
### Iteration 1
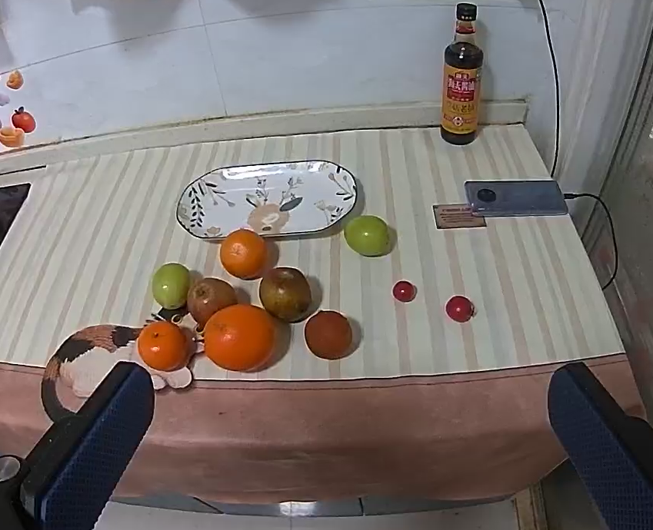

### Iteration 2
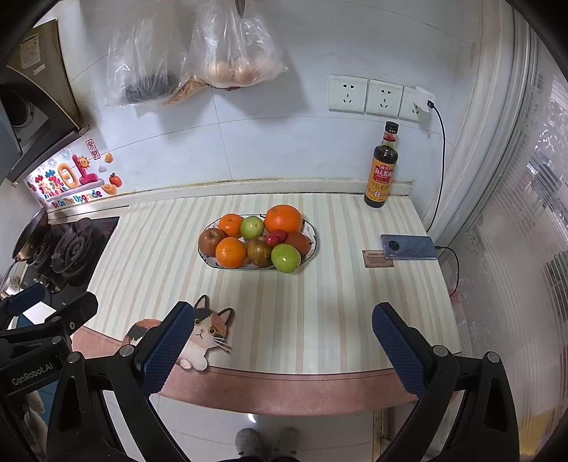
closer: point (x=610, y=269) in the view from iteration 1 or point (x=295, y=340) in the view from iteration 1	point (x=295, y=340) in the view from iteration 1
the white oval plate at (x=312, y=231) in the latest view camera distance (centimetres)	51.1
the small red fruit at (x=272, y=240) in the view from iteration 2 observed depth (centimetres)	44.1
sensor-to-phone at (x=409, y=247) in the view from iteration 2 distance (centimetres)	49.1
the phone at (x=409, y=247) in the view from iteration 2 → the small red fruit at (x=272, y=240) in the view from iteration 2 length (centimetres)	34.6
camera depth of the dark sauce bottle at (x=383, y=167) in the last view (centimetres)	48.1
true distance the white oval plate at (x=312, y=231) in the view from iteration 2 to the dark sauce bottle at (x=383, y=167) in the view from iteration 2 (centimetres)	24.2
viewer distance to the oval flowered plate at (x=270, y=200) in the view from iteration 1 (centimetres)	73.9
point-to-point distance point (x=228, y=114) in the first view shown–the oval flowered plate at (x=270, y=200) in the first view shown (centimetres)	21.9
